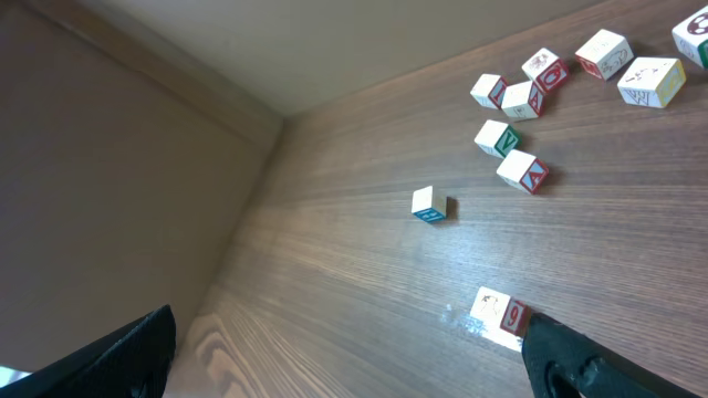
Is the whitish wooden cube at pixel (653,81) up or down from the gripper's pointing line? Up
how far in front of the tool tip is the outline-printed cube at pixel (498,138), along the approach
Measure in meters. About 0.31m
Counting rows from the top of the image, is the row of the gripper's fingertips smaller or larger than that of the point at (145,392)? Smaller
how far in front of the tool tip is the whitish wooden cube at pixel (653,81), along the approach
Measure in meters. About 0.24m
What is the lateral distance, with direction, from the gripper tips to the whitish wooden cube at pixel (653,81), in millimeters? Right: 247mm
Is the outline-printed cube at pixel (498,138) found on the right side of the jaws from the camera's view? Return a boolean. True
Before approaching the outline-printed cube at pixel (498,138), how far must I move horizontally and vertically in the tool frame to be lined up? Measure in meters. Right: 0.16m / down: 0.03m
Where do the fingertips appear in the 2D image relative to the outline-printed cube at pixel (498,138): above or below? Below
